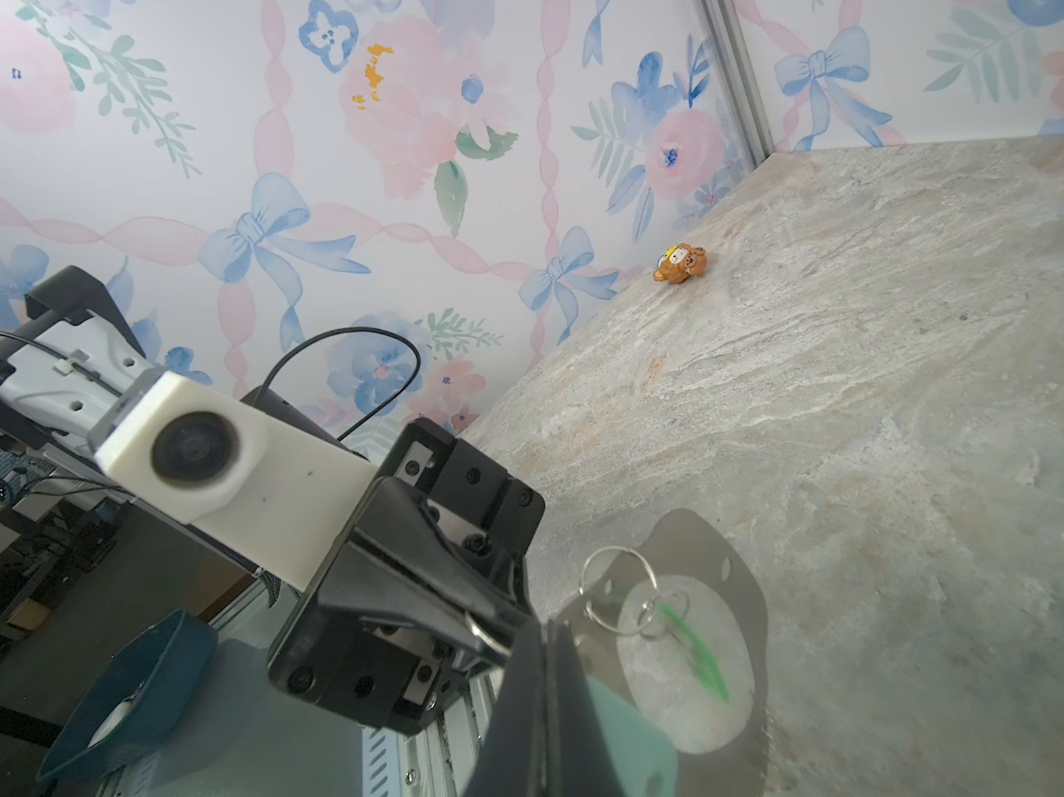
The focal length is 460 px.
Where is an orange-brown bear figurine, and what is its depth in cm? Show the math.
Pixel: (683, 262)
Edge pixels: (656, 270), (705, 255)
Size in pixels = sqrt((705 - 656)**2 + (270 - 255)**2) = 51 px
Real size ~ 6.7 cm
Distance from the camera = focal length * real size / size in pixels = 460 * 6.7 / 51 = 60.4 cm
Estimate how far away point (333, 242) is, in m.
0.609
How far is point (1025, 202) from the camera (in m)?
0.414
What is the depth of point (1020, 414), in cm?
30.5
